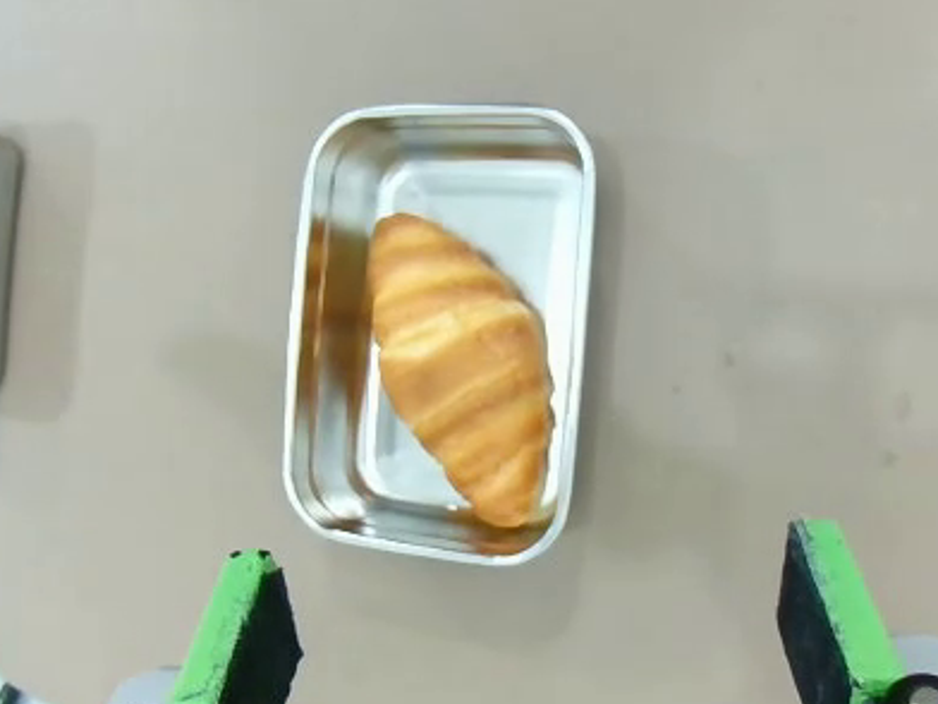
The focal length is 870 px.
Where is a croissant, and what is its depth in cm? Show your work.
Location: (458, 336)
Edges: (440, 229), (490, 524)
Span in pixels = √((490 - 440)² + (524 - 229)²) = 299 px
Real span ≈ 12.8 cm
Distance = focal length · real span / span in pixels = 870 · 12.8 / 299 = 37.2 cm
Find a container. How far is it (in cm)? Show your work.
Location: (501, 176)
Edges: (421, 554), (454, 105)
Span in pixels = √((454 - 421)² + (554 - 105)²) = 450 px
Real span ≈ 18.9 cm
Distance = focal length · real span / span in pixels = 870 · 18.9 / 450 = 36.5 cm
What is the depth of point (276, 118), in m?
0.428
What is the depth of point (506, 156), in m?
0.388
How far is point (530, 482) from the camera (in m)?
0.359
